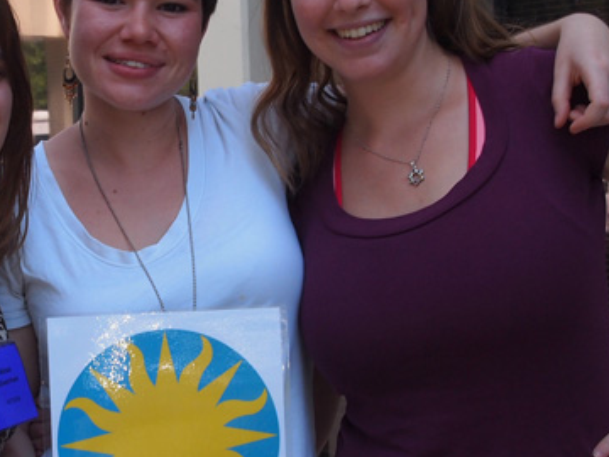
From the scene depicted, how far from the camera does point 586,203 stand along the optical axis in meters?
1.90

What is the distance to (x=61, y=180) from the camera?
2083 mm

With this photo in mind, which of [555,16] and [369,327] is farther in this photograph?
[555,16]

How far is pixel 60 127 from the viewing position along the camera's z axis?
6.49m

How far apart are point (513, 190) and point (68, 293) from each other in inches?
28.3

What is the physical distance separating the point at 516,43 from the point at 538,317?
526mm

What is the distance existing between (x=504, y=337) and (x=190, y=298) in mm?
498

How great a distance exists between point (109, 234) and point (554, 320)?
730mm

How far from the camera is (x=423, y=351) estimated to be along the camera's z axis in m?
1.82

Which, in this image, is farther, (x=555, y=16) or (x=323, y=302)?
(x=555, y=16)

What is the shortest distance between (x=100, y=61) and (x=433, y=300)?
2.26 feet

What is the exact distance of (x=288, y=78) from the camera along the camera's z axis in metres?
2.20

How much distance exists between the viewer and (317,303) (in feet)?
6.32

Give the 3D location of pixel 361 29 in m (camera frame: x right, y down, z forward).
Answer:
(0.09, -0.32, 1.96)

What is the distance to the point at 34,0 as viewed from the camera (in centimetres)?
607

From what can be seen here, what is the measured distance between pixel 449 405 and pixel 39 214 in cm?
75

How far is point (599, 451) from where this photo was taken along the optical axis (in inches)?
73.4

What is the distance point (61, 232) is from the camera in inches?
77.7

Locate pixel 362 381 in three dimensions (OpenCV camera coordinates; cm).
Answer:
(9, 24, 188)

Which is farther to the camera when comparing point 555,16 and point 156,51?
point 555,16

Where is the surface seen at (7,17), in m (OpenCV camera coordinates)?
(-0.47, -0.33, 1.88)
